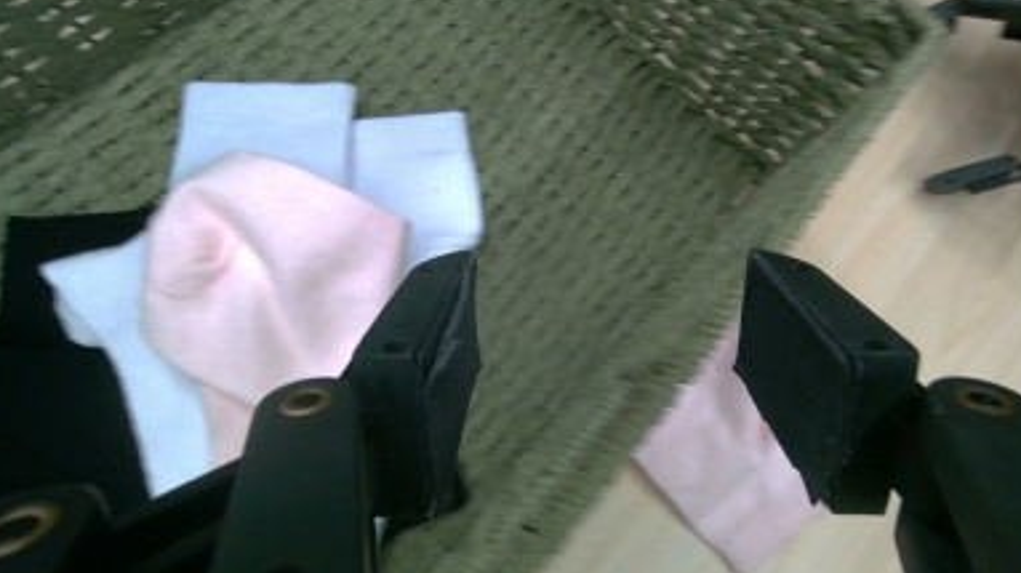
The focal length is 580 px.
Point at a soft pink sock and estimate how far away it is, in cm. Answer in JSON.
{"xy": [278, 254], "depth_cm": 19.6}
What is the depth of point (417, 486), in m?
0.074
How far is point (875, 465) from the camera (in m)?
0.074
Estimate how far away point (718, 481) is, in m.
0.258
